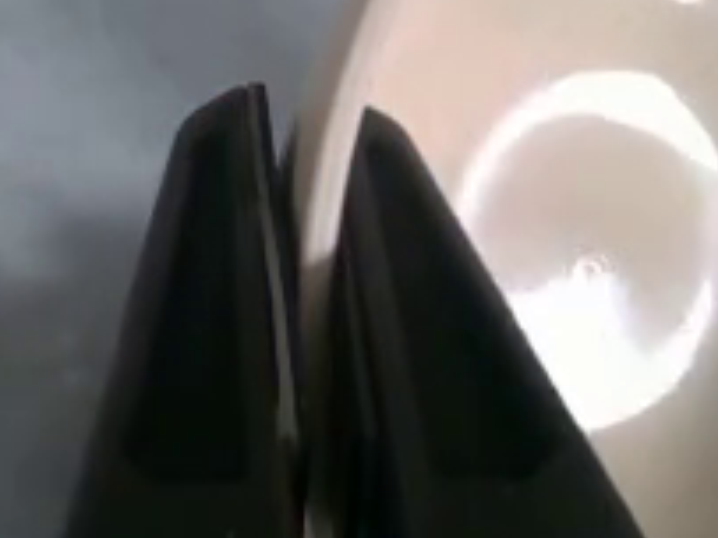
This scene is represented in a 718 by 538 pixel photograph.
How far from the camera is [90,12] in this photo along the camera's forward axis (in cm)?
74.6

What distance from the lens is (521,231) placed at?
6.53 inches

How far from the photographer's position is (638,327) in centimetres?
17.4

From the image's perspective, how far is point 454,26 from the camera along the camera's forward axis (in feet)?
0.475

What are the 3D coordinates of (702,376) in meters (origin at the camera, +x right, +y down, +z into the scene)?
(0.049, 0.015, 0.177)

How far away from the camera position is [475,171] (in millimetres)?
161

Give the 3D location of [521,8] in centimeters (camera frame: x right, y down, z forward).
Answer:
(2.1, -3.4, 15.2)

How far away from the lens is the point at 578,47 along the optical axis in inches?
6.43

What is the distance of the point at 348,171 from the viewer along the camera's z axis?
0.328ft

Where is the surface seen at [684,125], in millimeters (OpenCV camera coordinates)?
(46, -21, 173)

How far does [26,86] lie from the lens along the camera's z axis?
2.396 ft

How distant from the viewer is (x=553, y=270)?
0.551 ft
